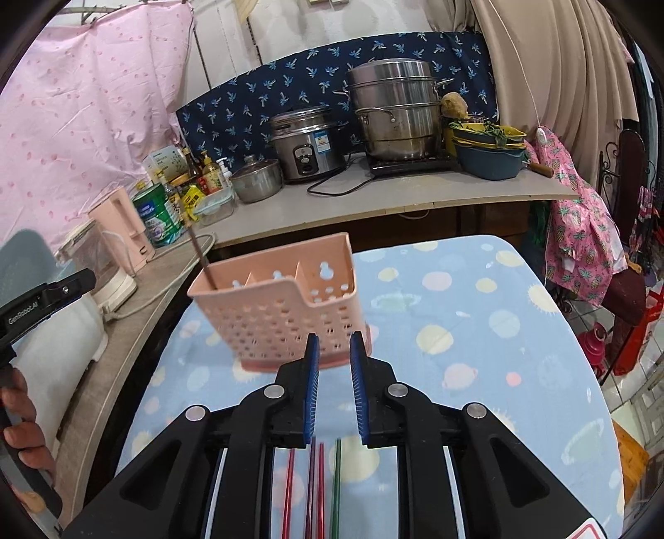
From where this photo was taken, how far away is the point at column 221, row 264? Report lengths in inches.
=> Roughly 11.8 in.
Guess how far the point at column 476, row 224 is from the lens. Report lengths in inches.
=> Roughly 27.6 in.
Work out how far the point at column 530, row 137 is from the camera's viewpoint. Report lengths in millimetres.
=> Roughly 719 mm.
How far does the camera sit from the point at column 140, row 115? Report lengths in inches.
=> Roughly 26.3 in.
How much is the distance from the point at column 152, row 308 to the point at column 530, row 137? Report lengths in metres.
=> Roughly 1.391 m.
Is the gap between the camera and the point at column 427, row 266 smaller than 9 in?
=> Nope.
